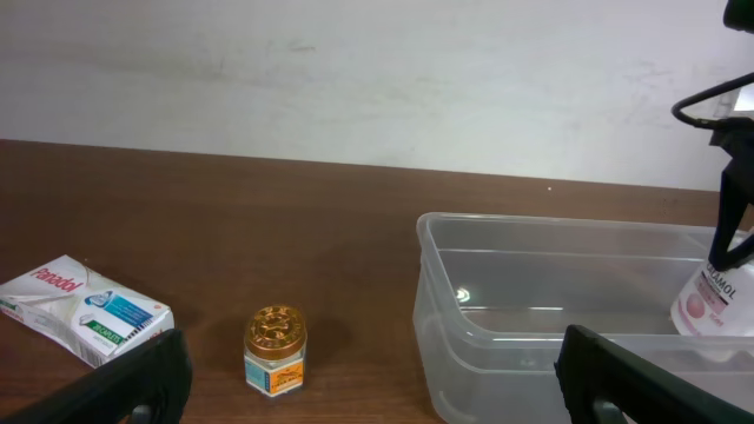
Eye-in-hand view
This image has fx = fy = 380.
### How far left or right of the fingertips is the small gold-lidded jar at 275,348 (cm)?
Left by 6.4 cm.

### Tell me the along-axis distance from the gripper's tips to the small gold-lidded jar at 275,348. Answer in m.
0.106 m.

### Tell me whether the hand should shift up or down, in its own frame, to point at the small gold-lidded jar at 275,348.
Down.

